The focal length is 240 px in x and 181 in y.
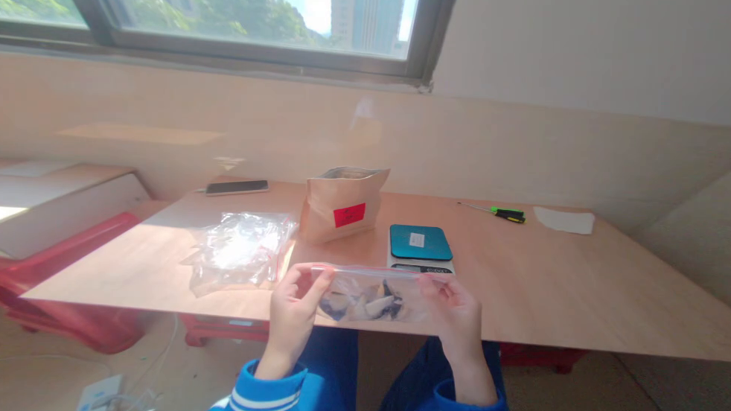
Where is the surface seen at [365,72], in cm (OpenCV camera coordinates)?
(0.1, -41.5, 55.5)

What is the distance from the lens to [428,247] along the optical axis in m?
0.503

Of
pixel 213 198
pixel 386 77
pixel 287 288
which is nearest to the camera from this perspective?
pixel 287 288

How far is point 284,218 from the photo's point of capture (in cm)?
55.0

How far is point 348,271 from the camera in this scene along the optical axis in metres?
0.282

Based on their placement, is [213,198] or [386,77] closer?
[386,77]

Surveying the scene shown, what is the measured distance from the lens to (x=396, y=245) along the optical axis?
50.8 centimetres

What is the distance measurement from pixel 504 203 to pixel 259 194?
76.4 centimetres

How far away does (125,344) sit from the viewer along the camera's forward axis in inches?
31.74

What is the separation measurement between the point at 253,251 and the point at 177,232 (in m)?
0.229

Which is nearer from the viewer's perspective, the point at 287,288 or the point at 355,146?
the point at 287,288

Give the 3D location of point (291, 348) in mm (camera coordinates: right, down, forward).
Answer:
(-72, 187, 239)

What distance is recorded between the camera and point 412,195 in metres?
0.776

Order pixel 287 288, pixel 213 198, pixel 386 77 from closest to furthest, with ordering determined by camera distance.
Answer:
1. pixel 287 288
2. pixel 386 77
3. pixel 213 198

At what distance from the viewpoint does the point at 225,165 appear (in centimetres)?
84.8

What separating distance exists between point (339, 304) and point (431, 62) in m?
0.657

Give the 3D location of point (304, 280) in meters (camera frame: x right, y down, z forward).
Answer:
(-0.074, 0.123, 0.299)

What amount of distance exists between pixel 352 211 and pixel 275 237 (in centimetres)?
18.2

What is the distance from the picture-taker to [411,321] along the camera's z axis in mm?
309

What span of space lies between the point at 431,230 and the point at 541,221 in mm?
371

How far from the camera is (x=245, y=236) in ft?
1.601

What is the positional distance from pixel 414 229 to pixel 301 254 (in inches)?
10.37
